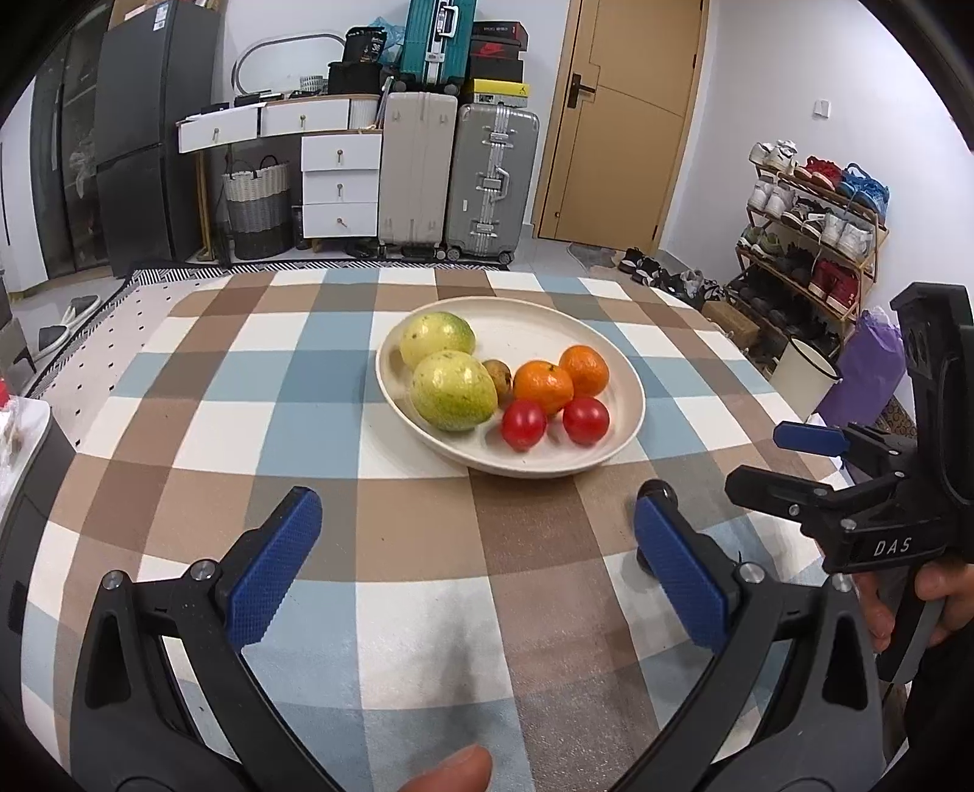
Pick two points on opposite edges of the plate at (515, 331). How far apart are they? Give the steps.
Physical size ≈ 22.4 cm
Edges: (376, 361), (644, 414)
Apparent size = sqrt((644 - 376)^2 + (414 - 361)^2) = 273 px
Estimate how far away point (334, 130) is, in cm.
148.4
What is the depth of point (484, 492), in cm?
24.7
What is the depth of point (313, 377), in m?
0.311
